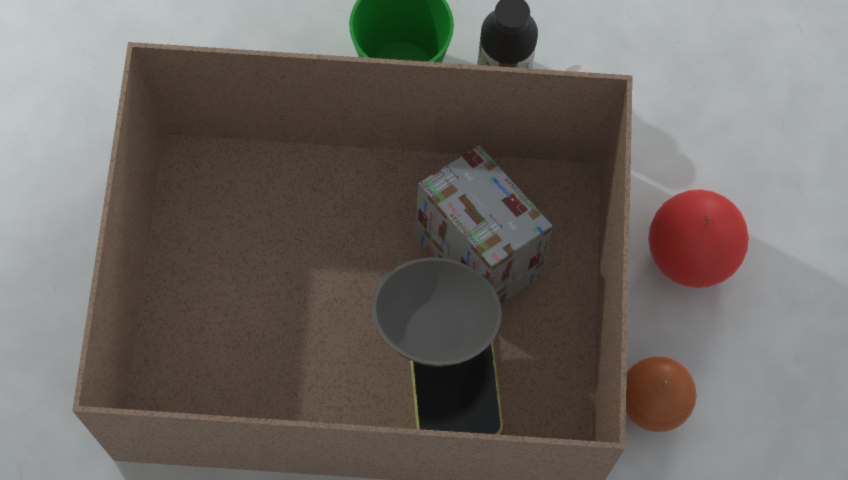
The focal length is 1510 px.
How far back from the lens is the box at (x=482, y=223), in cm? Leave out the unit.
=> 122
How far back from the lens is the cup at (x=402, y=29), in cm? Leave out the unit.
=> 137
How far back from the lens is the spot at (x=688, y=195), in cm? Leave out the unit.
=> 127
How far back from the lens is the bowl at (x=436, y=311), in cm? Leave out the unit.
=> 124
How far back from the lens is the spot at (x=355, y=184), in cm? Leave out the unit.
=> 134
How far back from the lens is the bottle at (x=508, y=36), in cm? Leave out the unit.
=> 128
